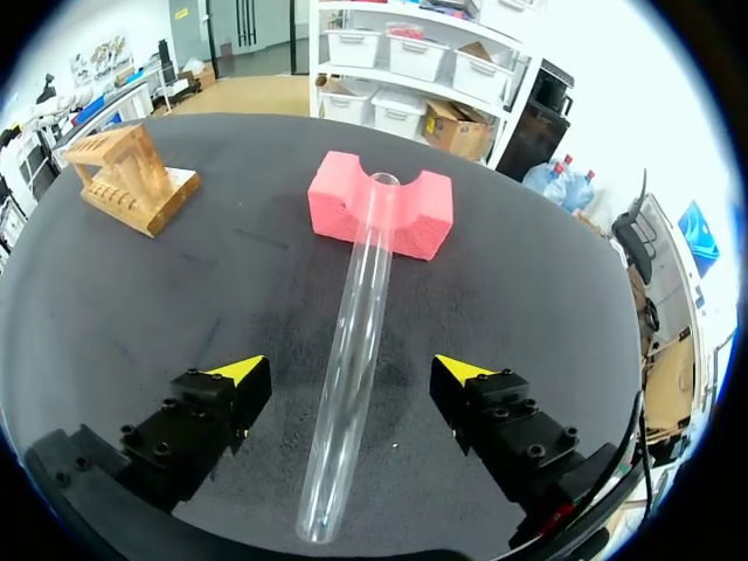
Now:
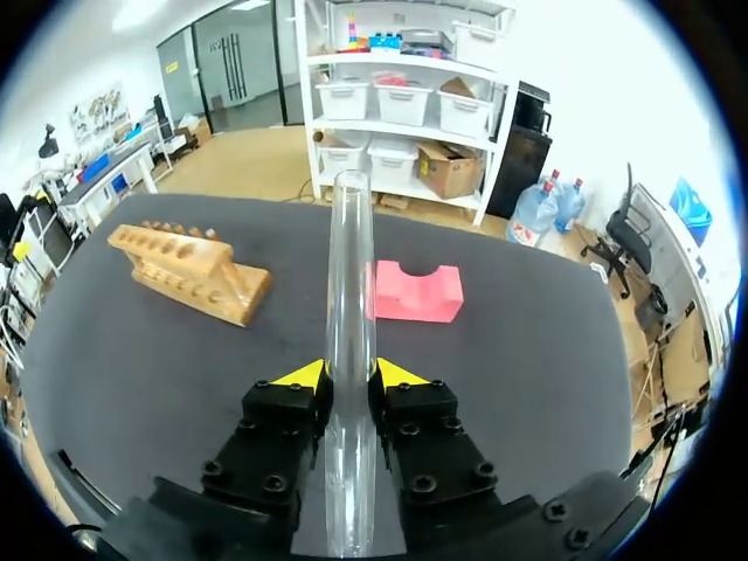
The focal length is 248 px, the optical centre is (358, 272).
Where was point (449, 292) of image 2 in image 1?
[431, 207]
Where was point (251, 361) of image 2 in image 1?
[149, 281]
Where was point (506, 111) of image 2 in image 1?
[525, 84]
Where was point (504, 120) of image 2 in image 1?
[522, 92]
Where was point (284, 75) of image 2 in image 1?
[297, 25]
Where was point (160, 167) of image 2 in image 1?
[160, 110]
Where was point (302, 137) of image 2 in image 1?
[306, 84]
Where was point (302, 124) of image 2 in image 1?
[308, 73]
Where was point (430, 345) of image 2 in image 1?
[394, 286]
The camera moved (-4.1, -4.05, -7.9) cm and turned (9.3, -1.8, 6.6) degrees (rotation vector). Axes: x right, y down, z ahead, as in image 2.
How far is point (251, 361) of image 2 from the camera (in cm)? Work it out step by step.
Same point in image 1: (149, 281)
Lens distortion: too large to triangulate
Estimated depth: about 21.0 cm
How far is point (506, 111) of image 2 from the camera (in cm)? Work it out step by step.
Same point in image 1: (525, 84)
Lens distortion: too large to triangulate
Estimated depth: about 90.6 cm
